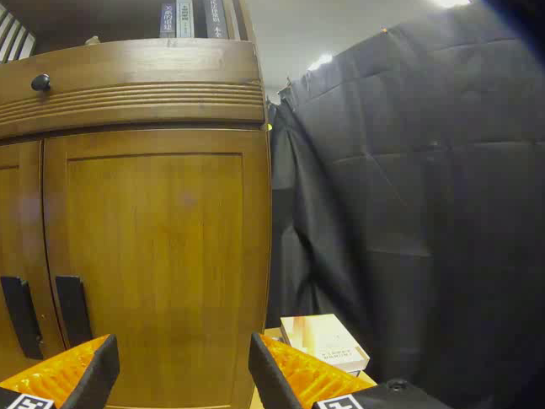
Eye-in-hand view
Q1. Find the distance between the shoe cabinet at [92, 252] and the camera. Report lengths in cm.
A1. 25.2 centimeters

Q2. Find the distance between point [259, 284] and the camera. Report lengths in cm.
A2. 32.2 centimeters

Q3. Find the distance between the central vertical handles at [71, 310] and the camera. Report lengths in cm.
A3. 21.9 centimeters

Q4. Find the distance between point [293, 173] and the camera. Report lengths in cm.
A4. 148.4 centimeters

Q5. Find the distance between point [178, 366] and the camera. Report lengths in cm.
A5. 29.5 centimeters

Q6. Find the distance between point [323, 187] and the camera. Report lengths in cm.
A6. 131.4 centimeters

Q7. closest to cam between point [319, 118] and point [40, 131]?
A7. point [40, 131]

